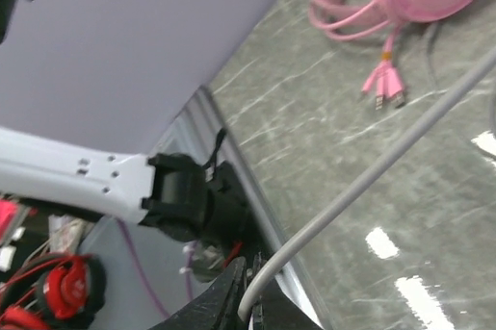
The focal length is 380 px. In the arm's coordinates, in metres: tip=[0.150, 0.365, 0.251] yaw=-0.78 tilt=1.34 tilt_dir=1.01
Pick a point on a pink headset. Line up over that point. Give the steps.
Pink headset: pixel (395, 9)
Going straight down, the gripper lands at: (453, 320)
Offset right in the picture ≈ 0.016 m, after correcting for the viewing angle (in raw pixels, the point is left of the landing spot)
Offset up in the picture ≈ 0.293 m
Picture right, in the arm's axes = (cos(yaw), sin(yaw)) = (cos(-0.78), sin(-0.78)) = (0.711, -0.703)
Picture up, in the arm's axes = (-sin(yaw), cos(yaw)) = (0.703, 0.711)
Move = offset right × picture right + offset up × picture up = 0.016 × (0.711, -0.703) + 0.293 × (0.703, 0.711) = (0.217, 0.197) m
New position = tip + move = (0.150, 0.365) + (0.217, 0.197) = (0.367, 0.562) m
Distance to move = √(0.217² + 0.197²) = 0.293 m
Lined up before moving (within 0.02 m)? 0.293 ≥ 0.02, so no
